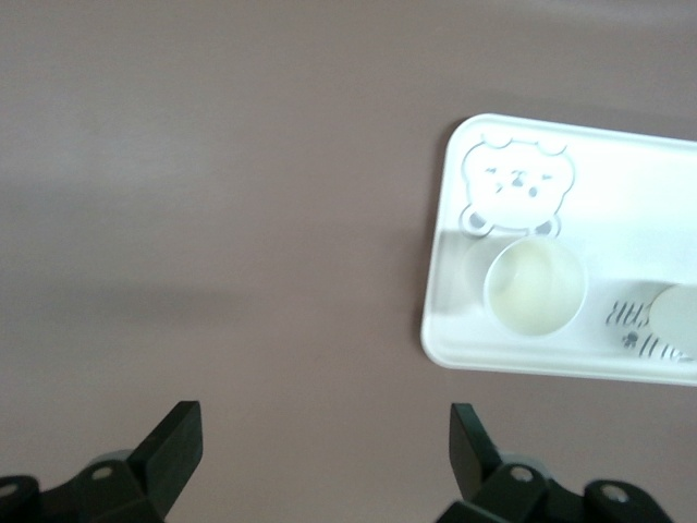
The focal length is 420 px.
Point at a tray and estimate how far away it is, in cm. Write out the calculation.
Location: (608, 191)
Edge pixels: (557, 374), (575, 126)
Span in the image = √((575 - 557)² + (374 - 126)²) = 249 px
Real span ≈ 22.5 cm
Depth = focal length × real span / span in the image = 420 × 22.5 / 249 = 38.0 cm
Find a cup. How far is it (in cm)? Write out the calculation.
Location: (534, 286)
Edge pixels: (478, 288), (586, 284)
Span in the image = √((586 - 478)² + (288 - 284)²) = 108 px
Real span ≈ 9.0 cm
Depth = focal length × real span / span in the image = 420 × 9.0 / 108 = 35.0 cm
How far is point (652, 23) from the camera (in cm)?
35.2
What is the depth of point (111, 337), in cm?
36.6
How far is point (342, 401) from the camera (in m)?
0.39
